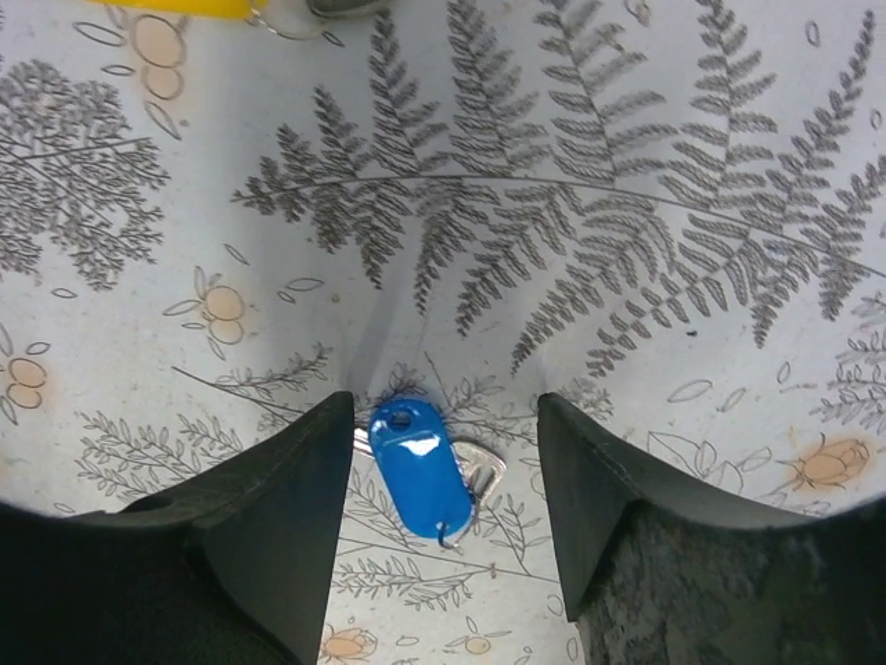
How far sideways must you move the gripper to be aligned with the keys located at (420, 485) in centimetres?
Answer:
That's 0.7cm left.
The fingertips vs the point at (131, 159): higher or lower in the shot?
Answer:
In the shot, the fingertips appear lower than the point at (131, 159).
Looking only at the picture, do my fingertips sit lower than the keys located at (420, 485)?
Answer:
No.
